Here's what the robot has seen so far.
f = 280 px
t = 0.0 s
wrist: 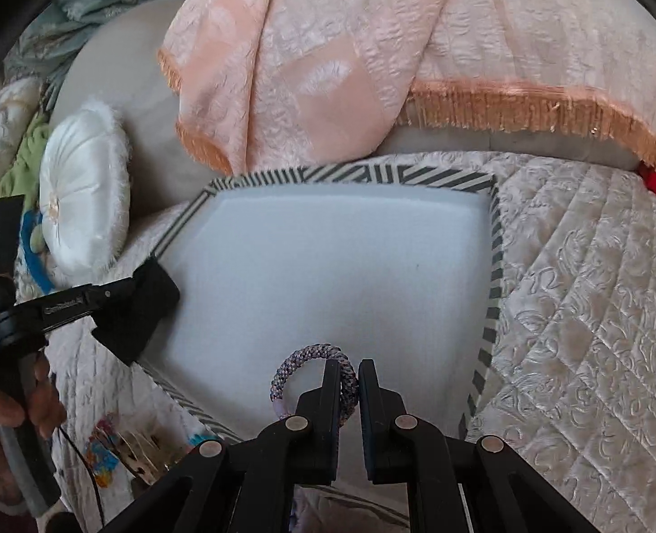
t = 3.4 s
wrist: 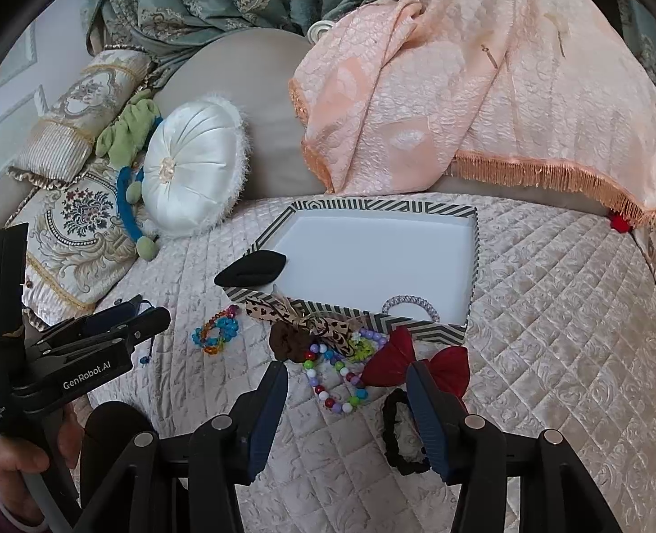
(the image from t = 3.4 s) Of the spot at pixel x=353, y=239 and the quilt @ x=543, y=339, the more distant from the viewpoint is the spot at pixel x=353, y=239.
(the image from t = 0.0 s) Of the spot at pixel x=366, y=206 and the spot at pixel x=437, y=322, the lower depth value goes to the spot at pixel x=437, y=322.
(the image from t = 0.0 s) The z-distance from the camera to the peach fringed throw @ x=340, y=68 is 235 mm.
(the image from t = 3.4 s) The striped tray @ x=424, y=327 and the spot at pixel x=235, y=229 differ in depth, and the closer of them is the striped tray @ x=424, y=327.
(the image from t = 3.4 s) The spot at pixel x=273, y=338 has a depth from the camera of 287 mm.
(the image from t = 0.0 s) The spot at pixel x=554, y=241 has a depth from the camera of 164 mm.
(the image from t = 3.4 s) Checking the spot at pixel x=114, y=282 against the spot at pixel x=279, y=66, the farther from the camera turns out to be the spot at pixel x=114, y=282.
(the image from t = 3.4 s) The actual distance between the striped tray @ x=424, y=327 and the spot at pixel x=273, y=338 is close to 157 mm.
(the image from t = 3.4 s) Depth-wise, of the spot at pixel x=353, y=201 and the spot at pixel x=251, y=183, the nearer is the spot at pixel x=353, y=201.
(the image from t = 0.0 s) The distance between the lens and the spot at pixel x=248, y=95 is 285 mm.
